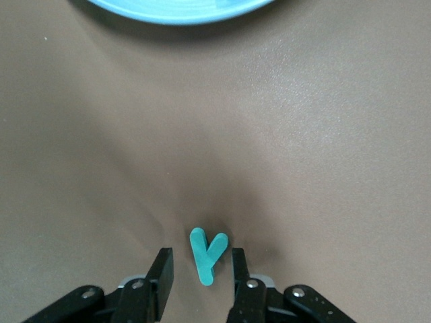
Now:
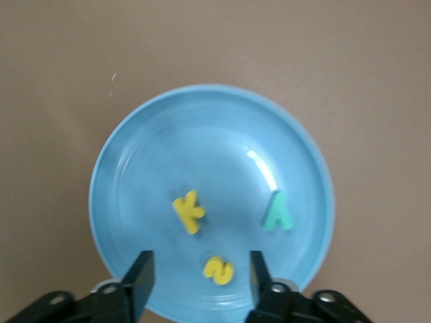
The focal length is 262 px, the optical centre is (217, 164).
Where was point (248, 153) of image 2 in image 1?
out of view
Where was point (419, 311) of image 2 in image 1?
out of view
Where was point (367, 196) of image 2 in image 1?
out of view
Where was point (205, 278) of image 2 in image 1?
out of view
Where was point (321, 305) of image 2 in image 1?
on the gripper
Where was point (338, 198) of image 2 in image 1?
out of view
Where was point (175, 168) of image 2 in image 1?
out of view
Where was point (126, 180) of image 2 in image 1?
out of view
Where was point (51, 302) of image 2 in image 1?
on the gripper
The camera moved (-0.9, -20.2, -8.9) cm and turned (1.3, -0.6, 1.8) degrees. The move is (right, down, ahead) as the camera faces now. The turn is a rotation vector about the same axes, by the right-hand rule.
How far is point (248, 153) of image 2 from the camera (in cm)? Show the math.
Match in image 1: out of view, so can't triangulate
Depth ≈ 22.5 cm
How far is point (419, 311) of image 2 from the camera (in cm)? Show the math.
Match in image 1: out of view, so can't triangulate
Depth ≈ 22.7 cm
